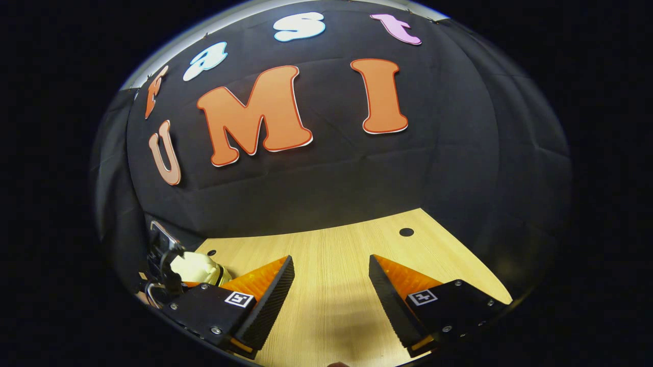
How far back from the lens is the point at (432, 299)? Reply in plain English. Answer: The camera is separated from the point at (432, 299) by 6.1 centimetres.
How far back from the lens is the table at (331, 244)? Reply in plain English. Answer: The camera is separated from the table at (331, 244) by 58.0 centimetres.
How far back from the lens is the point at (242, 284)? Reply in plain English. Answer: The camera is separated from the point at (242, 284) by 9.3 centimetres.
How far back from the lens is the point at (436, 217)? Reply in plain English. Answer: The camera is separated from the point at (436, 217) by 72.2 centimetres.
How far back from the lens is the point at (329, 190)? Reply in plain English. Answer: The camera is separated from the point at (329, 190) by 58.9 centimetres.
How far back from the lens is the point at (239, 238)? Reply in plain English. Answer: The camera is separated from the point at (239, 238) by 68.7 centimetres.
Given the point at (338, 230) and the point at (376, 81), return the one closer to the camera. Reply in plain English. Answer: Looking at the point at (338, 230) and the point at (376, 81), what sits nearer the lens is the point at (376, 81).
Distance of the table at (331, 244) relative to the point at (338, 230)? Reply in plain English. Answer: The point at (338, 230) and the table at (331, 244) sit about 9.7 centimetres from each other.
